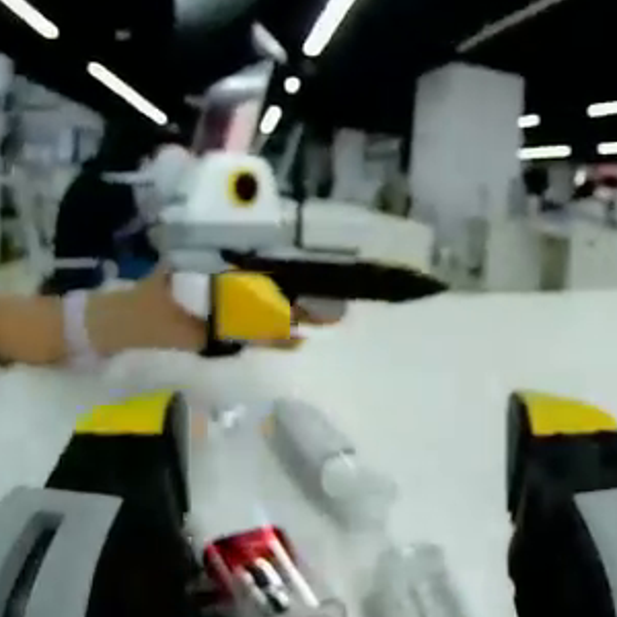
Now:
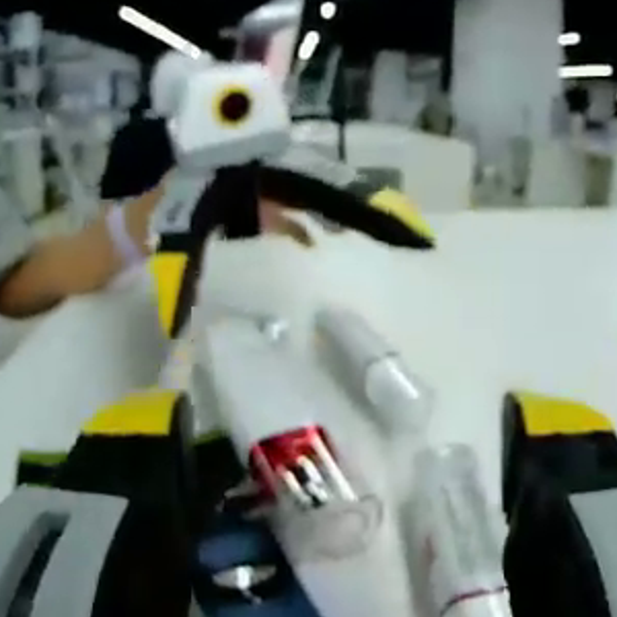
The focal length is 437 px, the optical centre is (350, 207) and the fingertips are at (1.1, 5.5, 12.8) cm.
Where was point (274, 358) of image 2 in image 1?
[227, 452]
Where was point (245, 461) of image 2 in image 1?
[200, 560]
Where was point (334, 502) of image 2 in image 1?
[296, 608]
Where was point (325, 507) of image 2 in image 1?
[287, 613]
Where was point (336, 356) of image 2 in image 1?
[291, 453]
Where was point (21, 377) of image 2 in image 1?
out of view
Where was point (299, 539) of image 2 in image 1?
out of view
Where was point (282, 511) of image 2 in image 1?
[242, 613]
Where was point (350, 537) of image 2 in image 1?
out of view
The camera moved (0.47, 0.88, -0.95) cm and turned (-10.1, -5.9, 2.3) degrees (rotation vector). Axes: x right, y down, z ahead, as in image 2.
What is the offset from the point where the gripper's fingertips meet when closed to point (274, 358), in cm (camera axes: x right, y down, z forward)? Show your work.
Match in image 1: (227, 452)
Lens distortion: too large to triangulate
Depth by eye: about 22.0 cm
Right of the camera: about -4.0 cm
Down from the camera: about 8.0 cm
From the fingertips = (right, down, depth) - fingertips = (-4.0, 8.0, 22.0) - (1.1, 5.5, 12.8) = (-5.1, 2.5, 9.2) cm
Between the fingers? no
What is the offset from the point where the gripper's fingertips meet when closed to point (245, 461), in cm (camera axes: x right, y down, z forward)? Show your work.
Match in image 1: (200, 560)
Lens distortion: too large to triangulate
Depth by eye: about 15.3 cm
Right of the camera: about -4.3 cm
Down from the camera: about 10.4 cm
From the fingertips = (right, down, depth) - fingertips = (-4.3, 10.4, 15.3) - (1.1, 5.5, 12.8) = (-5.4, 4.9, 2.5) cm
Between the fingers? no
